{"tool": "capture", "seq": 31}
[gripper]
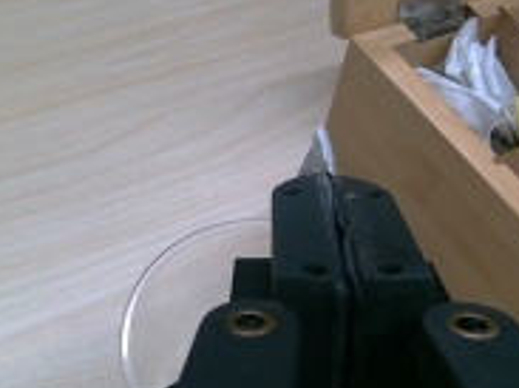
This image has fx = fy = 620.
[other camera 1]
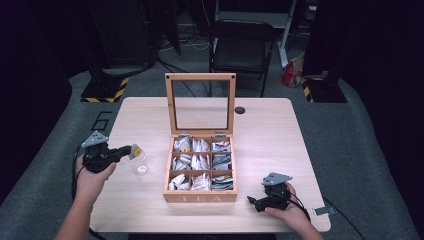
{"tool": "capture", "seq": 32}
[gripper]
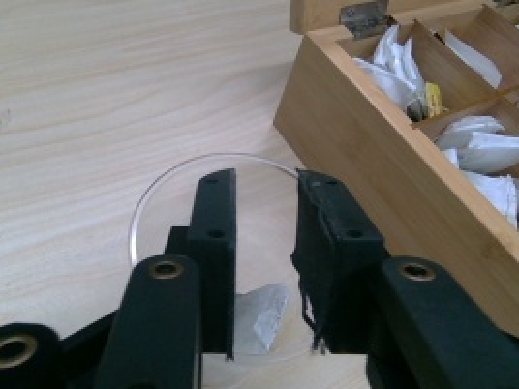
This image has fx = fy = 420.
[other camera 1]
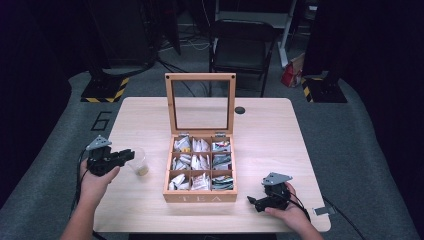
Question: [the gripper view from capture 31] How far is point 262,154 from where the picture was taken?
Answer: Around 12.3 in

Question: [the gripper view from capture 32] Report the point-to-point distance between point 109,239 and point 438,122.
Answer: Around 7.1 in

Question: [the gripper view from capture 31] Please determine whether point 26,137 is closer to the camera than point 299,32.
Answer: Yes

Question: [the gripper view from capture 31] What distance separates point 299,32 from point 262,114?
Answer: Around 3.1 in

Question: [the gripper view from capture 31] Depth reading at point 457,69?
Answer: Around 10.1 in

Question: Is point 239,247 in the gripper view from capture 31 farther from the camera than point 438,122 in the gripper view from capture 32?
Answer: Yes

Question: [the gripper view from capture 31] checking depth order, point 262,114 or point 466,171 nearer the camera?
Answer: Point 466,171

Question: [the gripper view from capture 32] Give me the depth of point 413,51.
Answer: Around 10.7 in

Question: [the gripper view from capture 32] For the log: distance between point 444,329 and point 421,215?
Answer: Around 6.2 in

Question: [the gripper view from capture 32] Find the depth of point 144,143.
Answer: Around 10.3 in

